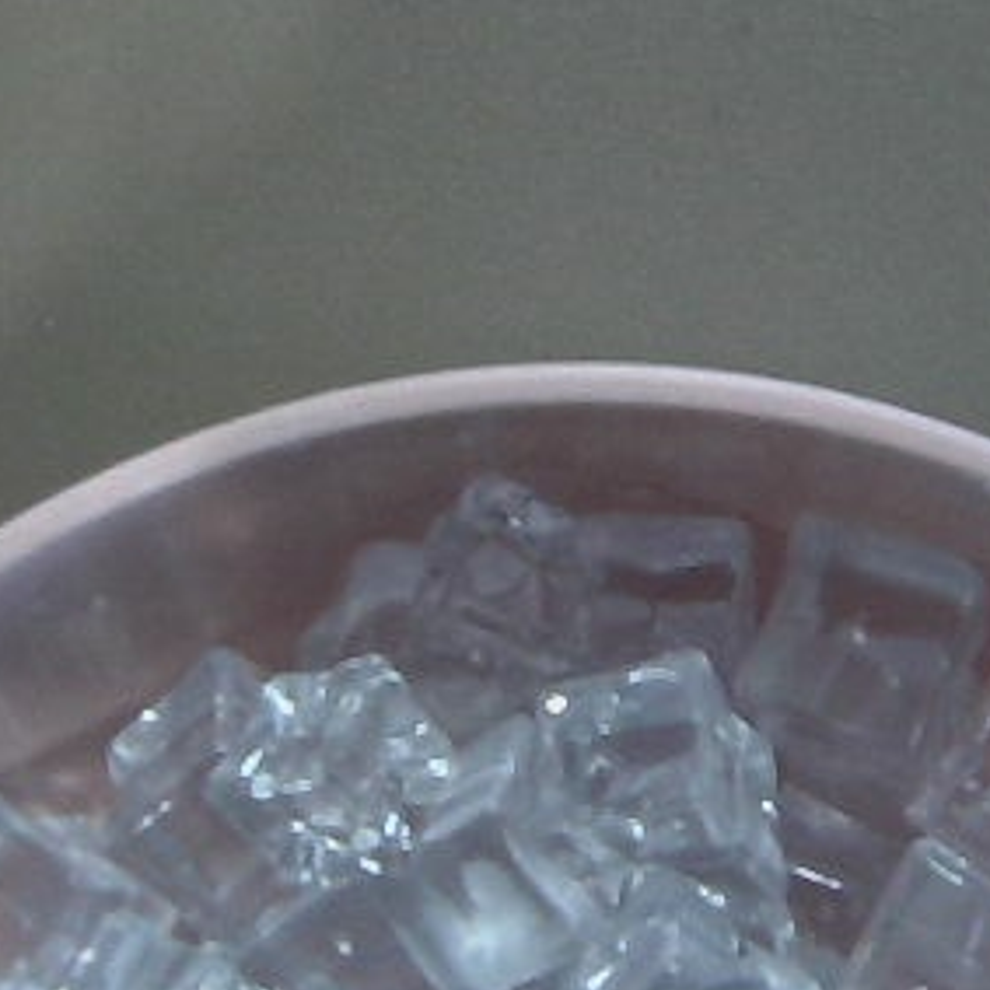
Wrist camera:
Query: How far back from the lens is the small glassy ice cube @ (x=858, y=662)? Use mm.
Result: About 189 mm.
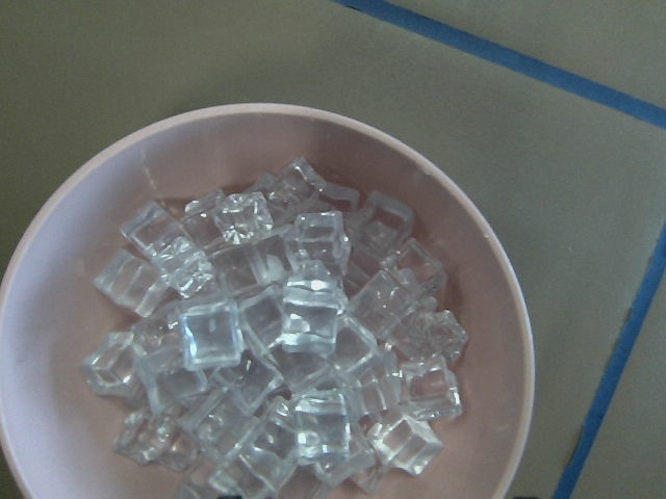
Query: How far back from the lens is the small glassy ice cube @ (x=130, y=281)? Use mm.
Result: About 223 mm.
